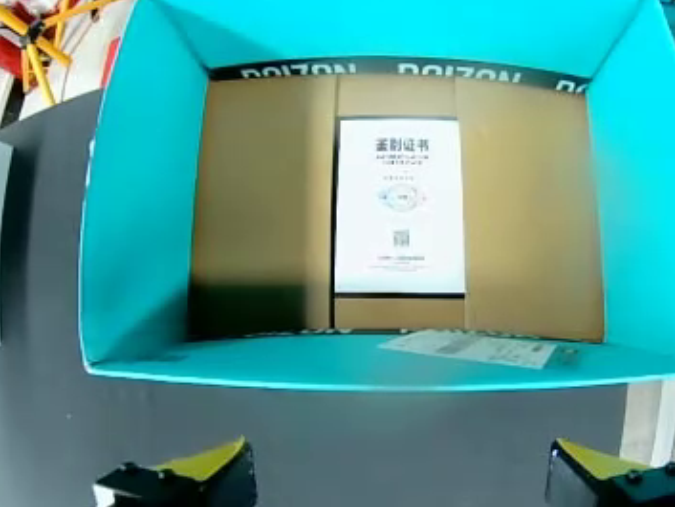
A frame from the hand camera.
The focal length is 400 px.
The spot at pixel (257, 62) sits 36 centimeters from the camera.
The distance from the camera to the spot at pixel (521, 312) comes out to 32 centimeters.
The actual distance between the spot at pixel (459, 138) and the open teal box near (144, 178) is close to 27 centimeters.
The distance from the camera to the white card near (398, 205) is 35 centimeters.
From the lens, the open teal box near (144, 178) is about 29 centimeters away.
